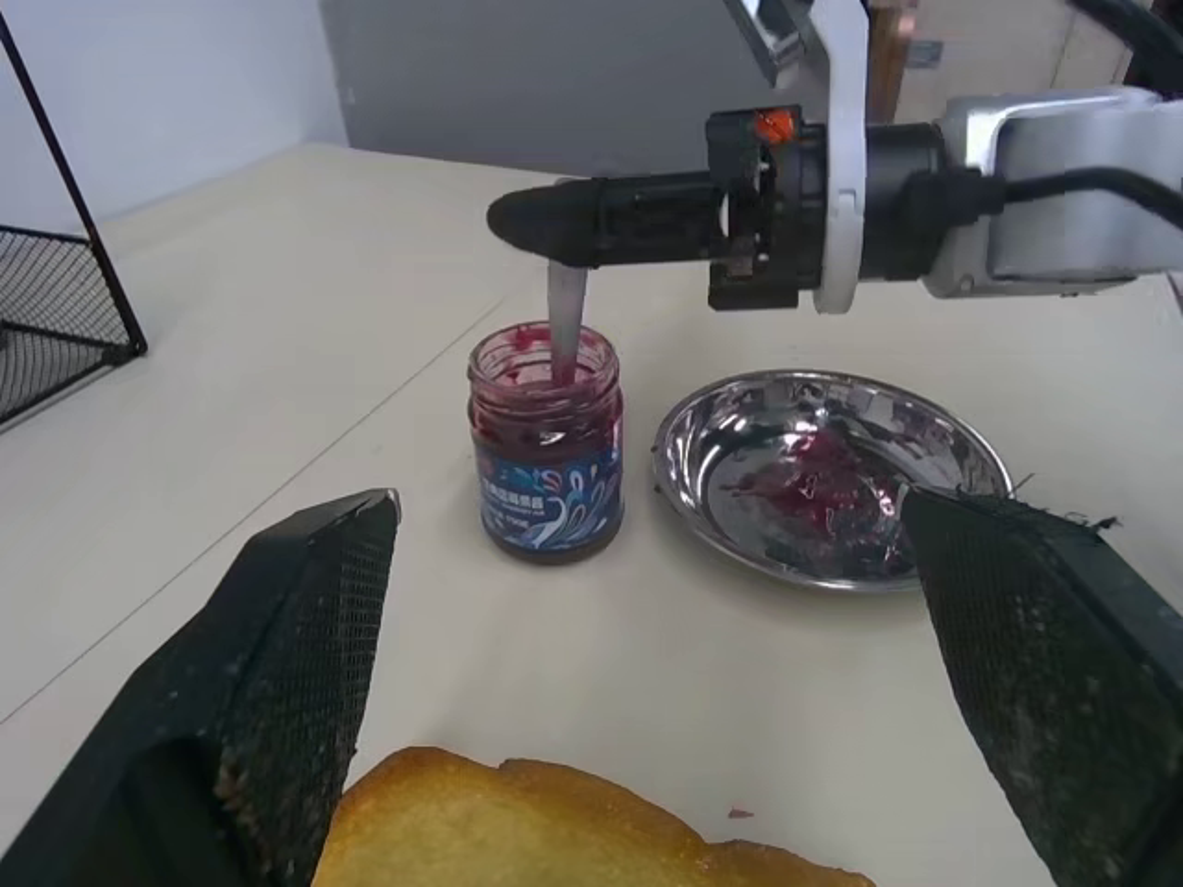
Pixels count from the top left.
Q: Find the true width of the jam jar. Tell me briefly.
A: About 5.1 cm.
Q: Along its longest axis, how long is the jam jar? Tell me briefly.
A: Looks like 9.0 cm.
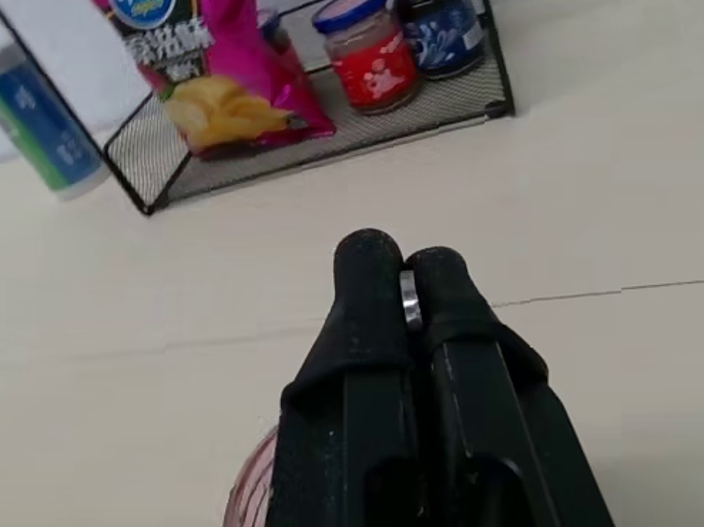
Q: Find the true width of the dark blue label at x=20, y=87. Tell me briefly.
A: About 3.9 cm.
